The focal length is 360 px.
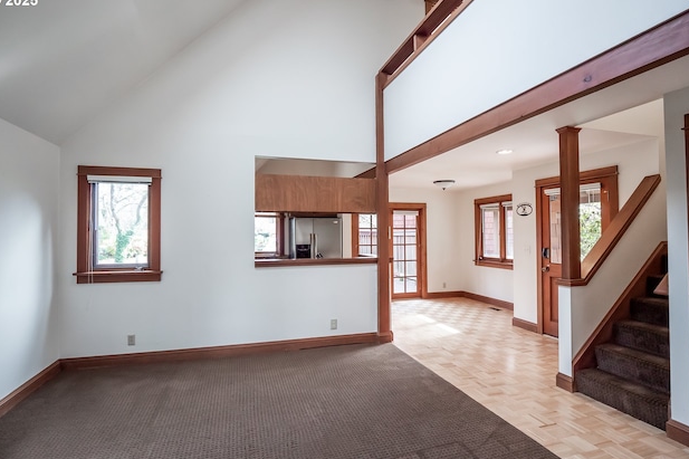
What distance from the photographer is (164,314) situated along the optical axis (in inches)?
153

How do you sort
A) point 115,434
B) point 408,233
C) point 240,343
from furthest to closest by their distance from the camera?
point 408,233 > point 240,343 > point 115,434

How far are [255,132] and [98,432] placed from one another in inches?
124

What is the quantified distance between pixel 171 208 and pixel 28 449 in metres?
2.31

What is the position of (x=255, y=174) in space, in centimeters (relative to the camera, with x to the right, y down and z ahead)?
(-105, -64, 421)

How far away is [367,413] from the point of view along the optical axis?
2713 mm

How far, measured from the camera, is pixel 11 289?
292cm

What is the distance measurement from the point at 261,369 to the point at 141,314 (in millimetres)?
1444

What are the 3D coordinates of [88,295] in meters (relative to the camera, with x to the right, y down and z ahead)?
(-2.66, 0.69, 3.72)

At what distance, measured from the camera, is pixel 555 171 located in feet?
15.6

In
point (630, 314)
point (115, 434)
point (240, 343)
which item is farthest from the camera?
point (240, 343)

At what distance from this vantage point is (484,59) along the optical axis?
8.70 ft

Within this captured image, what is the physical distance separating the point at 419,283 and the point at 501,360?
3.72 meters

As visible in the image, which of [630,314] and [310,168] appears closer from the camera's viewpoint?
[630,314]

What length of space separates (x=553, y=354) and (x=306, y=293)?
9.51ft

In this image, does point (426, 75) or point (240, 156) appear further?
point (240, 156)

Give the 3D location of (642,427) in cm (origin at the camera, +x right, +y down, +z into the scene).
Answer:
(209, 138, 251)

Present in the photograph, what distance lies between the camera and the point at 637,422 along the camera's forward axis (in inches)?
101

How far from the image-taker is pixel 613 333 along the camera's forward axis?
3.30 metres

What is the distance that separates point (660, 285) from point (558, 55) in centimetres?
264

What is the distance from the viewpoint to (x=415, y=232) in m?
7.59

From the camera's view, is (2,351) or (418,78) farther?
(418,78)

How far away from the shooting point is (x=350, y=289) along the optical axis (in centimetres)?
453
